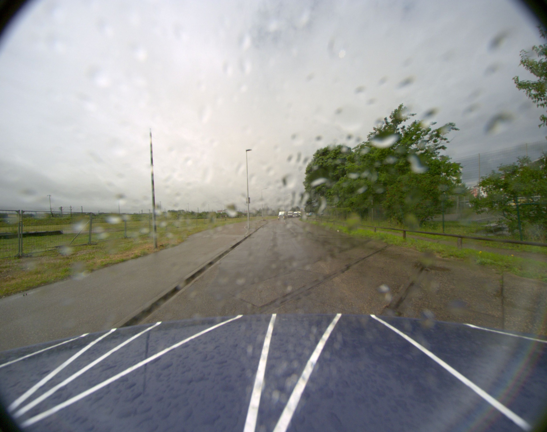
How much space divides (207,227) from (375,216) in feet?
75.4

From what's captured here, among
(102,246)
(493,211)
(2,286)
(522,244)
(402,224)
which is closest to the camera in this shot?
(2,286)

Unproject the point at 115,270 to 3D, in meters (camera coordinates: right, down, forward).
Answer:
(-5.11, 1.67, 6.17)

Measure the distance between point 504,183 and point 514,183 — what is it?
1.20 meters

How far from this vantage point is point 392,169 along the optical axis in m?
20.3

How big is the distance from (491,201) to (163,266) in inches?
497

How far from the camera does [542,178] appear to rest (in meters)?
6.76

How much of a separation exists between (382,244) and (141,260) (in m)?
10.5

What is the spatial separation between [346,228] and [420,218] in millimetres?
5317

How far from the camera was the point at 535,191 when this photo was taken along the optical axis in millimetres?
6800

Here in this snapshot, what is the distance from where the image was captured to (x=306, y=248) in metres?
9.12

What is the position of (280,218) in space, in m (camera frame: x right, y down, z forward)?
(1.67, 0.07, 50.05)

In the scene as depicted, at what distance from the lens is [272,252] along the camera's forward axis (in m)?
8.48

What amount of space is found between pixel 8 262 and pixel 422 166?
987 inches

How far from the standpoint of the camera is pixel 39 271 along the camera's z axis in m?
6.35

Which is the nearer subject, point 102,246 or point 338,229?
point 102,246

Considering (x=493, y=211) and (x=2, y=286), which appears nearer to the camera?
(x=2, y=286)

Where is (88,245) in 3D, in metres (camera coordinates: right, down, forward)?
(-12.02, 1.72, 12.37)

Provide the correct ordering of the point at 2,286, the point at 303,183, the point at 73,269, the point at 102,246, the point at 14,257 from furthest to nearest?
the point at 303,183
the point at 102,246
the point at 14,257
the point at 73,269
the point at 2,286

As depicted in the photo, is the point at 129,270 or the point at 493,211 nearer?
the point at 129,270

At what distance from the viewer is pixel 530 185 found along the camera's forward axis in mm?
6708

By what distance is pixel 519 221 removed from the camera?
7.27 m

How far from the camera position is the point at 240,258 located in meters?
7.48
